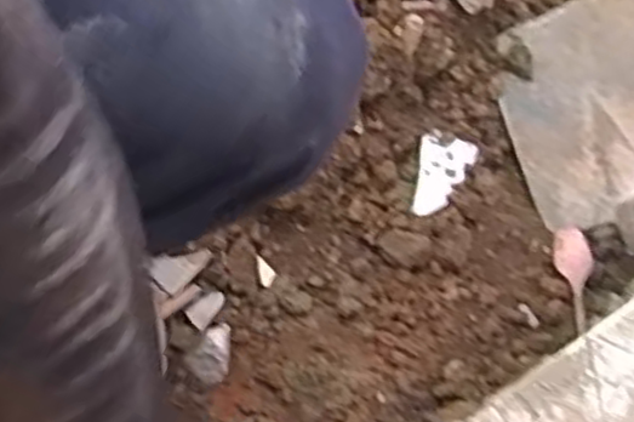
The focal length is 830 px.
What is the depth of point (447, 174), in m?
0.794
